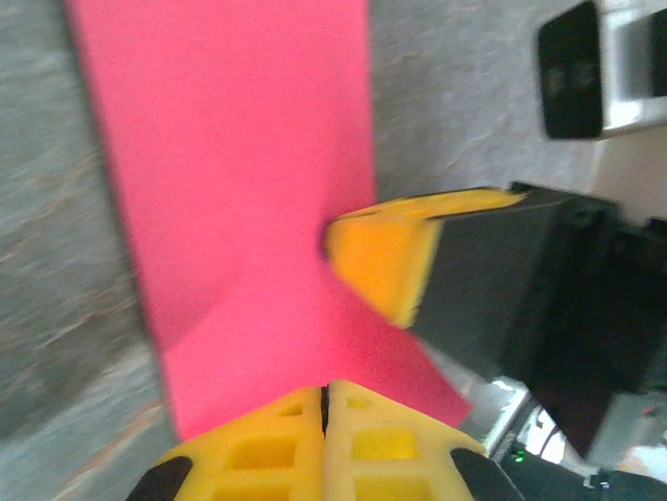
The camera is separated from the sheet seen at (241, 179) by 0.114 m.
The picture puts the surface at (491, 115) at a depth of 0.233 m.
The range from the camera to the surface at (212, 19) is 0.099 m.
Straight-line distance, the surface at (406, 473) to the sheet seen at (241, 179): 0.084 m.
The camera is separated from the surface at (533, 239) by 0.118 m.
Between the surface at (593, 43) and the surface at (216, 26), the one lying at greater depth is the surface at (593, 43).
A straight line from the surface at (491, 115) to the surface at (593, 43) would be 0.113 m long.
